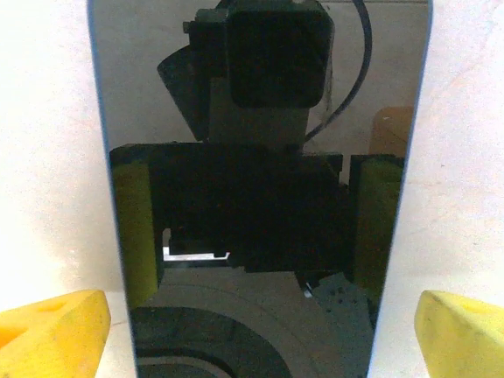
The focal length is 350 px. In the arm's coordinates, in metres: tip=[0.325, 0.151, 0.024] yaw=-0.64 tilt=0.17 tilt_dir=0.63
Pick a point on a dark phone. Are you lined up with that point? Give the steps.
Dark phone: pixel (260, 150)
Going straight down, the gripper lands at: (261, 286)
Error right in the image ≈ -0.001 m
Error up in the image ≈ 0.042 m
Image right, in the arm's axes = (cos(yaw), sin(yaw)) = (cos(-0.64), sin(-0.64)) = (0.802, -0.597)
Image up, in the arm's axes = (-sin(yaw), cos(yaw)) = (0.597, 0.802)
Move = error right × image right + error up × image up = -0.001 × (0.802, -0.597) + 0.042 × (0.597, 0.802) = (0.024, 0.034) m
Goal = tip + move = (0.325, 0.151) + (0.024, 0.034) = (0.349, 0.185) m
Length of the move = √(0.024² + 0.034²) = 0.042 m
Lined up (within 0.02 m)? 0.042 ≥ 0.02, so no
